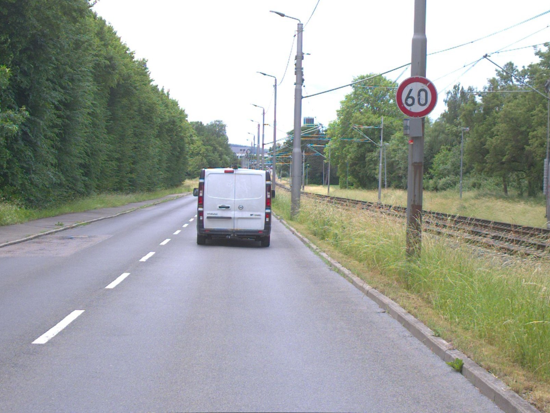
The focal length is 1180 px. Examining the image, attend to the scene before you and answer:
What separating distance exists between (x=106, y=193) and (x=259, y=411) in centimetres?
6298

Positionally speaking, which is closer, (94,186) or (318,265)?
(318,265)

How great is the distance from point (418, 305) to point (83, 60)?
45.7 meters

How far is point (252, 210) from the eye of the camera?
28.3m

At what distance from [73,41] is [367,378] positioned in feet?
137

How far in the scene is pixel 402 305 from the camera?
47.7 feet

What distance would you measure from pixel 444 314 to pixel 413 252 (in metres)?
2.55

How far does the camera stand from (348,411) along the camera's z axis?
829cm

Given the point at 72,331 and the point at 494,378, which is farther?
the point at 72,331

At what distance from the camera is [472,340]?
36.6ft

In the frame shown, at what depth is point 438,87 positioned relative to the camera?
1672cm

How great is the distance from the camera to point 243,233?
1112 inches

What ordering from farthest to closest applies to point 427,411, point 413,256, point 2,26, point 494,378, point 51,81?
point 51,81, point 2,26, point 413,256, point 494,378, point 427,411

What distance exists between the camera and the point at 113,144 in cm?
7152

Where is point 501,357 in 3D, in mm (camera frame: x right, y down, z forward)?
(1945, 1290, 10158)

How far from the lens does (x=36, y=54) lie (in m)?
46.3

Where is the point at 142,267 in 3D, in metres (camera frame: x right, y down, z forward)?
(-2.41, 1.10, 21.41)

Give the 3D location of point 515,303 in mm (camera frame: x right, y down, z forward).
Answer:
(2260, 903, 11102)

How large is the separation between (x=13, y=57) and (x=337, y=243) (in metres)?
19.1

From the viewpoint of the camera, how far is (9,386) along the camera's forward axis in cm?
874

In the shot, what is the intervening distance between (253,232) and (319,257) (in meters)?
2.77

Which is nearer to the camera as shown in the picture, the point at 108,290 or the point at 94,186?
the point at 108,290

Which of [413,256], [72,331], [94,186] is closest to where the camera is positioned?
[72,331]
